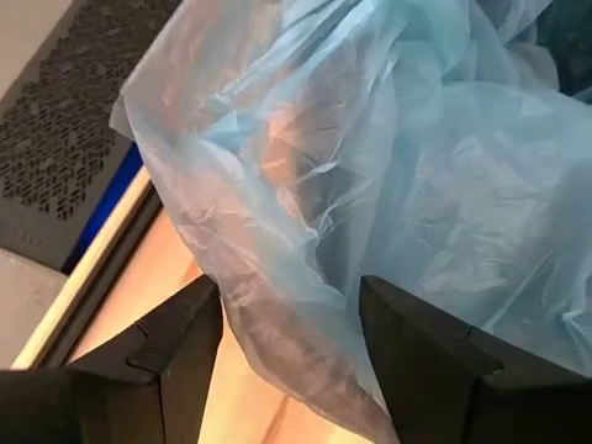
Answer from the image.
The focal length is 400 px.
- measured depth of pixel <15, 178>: 55.5 cm.
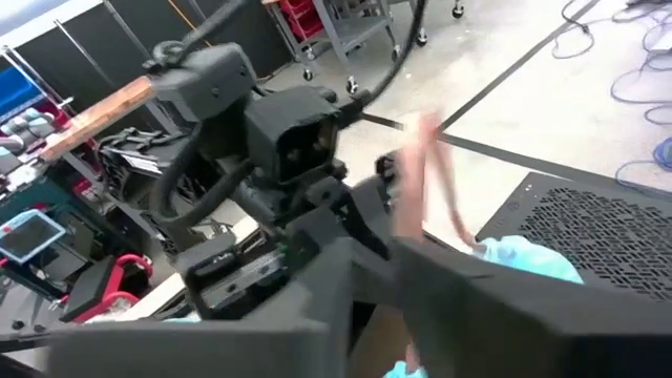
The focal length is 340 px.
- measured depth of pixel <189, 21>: 423.8 cm.
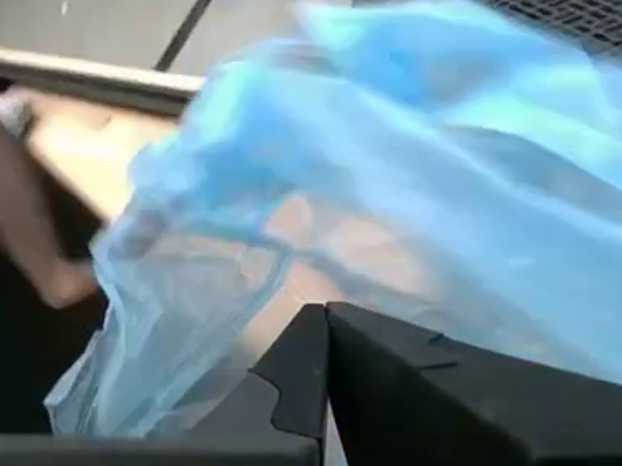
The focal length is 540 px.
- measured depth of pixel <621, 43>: 47.8 cm.
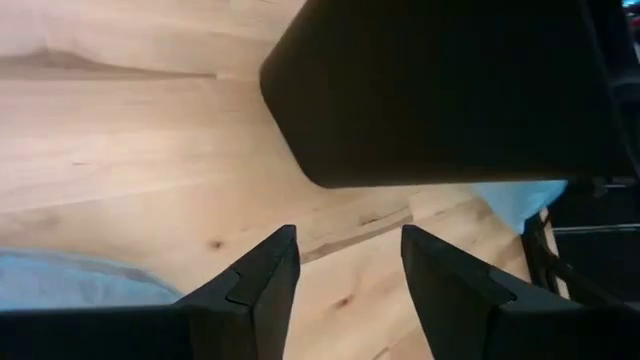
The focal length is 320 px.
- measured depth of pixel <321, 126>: 26.1 cm.
